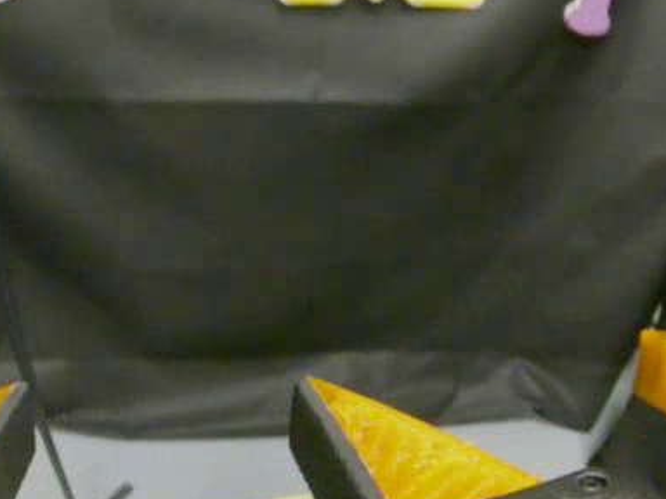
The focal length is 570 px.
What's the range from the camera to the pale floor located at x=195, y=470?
Its depth is about 109.3 cm.
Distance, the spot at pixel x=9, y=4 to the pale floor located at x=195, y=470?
The distance is about 106.2 cm.
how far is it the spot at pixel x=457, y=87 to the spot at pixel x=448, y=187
Best guess: 18.3 cm.
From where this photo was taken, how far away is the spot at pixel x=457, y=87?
Its depth is about 79.5 cm.
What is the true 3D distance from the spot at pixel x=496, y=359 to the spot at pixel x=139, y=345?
Looks like 72.1 cm.
